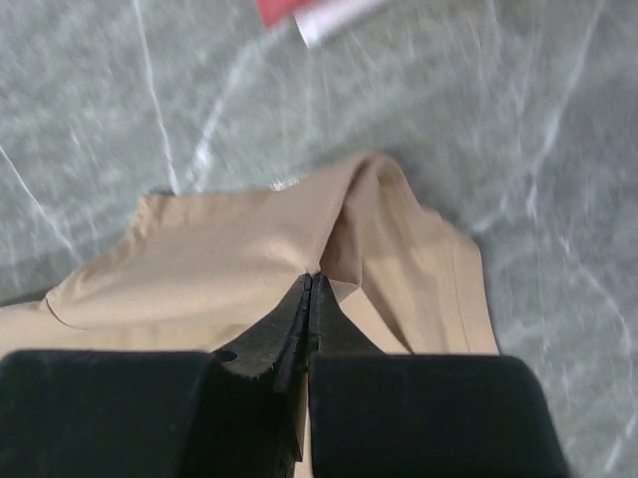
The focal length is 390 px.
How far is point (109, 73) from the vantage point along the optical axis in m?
0.279

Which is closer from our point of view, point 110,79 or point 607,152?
point 607,152

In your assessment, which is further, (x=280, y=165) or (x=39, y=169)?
(x=39, y=169)

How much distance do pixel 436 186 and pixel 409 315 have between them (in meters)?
0.083

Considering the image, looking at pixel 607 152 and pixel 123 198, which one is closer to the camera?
pixel 607 152

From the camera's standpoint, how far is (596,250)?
23.2 centimetres

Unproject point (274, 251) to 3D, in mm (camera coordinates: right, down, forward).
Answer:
(-29, 8, 216)

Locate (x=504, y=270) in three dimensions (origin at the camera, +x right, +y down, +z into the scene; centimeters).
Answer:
(11.2, 2.1, 24.5)

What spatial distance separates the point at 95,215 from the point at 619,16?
36.5 centimetres

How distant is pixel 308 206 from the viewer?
217mm

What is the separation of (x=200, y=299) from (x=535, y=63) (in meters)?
0.242

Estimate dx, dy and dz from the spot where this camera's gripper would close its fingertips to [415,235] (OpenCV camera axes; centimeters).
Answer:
(6.0, -1.9, 9.3)

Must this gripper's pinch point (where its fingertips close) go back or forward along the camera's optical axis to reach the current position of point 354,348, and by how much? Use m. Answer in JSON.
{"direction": "back", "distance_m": 0.068}

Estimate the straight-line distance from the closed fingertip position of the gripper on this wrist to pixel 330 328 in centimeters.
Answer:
5.7

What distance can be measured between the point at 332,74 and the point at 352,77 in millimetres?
13

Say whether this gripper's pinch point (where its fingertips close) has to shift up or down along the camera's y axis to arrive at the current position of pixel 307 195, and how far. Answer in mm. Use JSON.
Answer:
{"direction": "up", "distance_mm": 42}

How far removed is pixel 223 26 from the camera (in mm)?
256

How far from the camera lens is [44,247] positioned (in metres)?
0.317

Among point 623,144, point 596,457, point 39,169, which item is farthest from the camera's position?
point 39,169

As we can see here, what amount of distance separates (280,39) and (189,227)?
0.462 feet

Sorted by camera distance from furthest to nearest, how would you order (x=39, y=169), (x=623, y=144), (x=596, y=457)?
(x=39, y=169) → (x=596, y=457) → (x=623, y=144)

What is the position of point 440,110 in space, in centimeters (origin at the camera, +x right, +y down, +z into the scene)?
(6.9, -7.7, 23.7)

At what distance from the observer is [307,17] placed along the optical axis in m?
0.226

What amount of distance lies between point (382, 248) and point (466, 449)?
216 millimetres

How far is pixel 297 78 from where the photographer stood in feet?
0.825

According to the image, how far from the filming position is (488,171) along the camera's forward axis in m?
0.237

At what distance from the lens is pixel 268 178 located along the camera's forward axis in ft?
0.877
